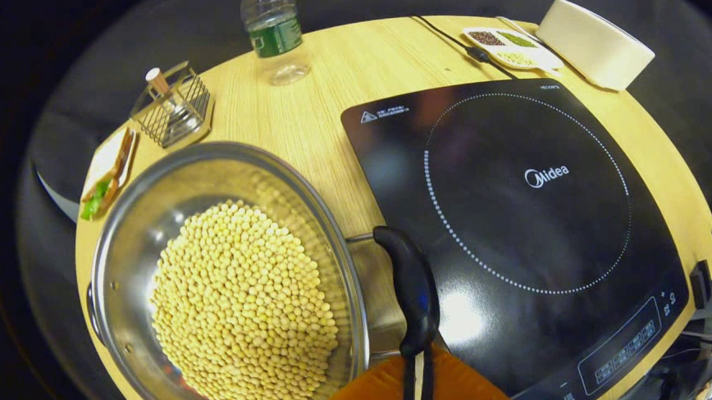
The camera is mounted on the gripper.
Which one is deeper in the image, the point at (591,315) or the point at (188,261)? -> the point at (188,261)
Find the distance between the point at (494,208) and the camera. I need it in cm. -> 15.9 cm
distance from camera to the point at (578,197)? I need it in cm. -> 15.1 cm
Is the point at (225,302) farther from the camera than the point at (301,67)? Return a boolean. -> false
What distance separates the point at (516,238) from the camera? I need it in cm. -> 14.7 cm
